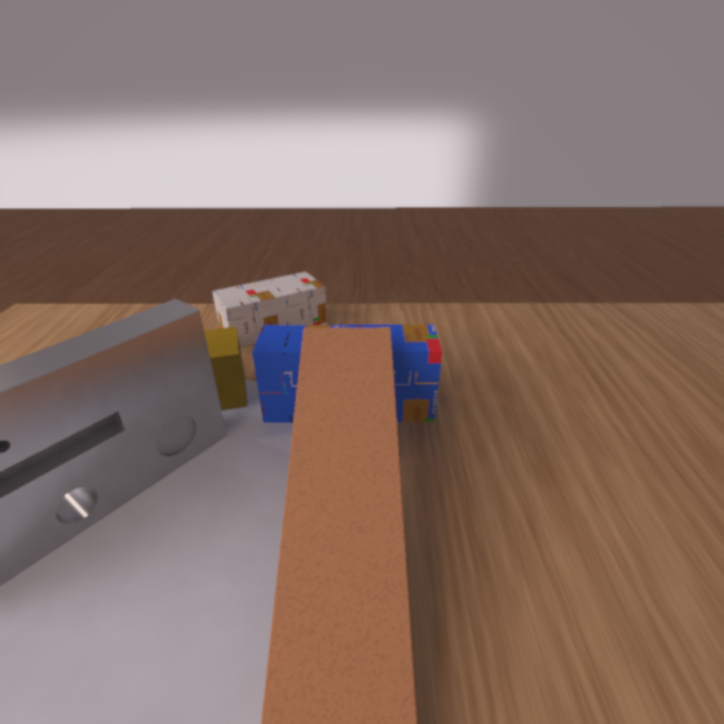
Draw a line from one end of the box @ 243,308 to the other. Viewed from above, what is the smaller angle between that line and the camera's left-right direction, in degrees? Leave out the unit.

30

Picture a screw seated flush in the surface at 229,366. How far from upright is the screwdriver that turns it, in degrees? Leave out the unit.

90

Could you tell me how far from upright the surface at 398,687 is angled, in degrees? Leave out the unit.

73

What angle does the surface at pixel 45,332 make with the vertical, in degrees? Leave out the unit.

90

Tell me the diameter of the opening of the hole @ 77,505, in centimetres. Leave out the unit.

2

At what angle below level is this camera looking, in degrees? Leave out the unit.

33

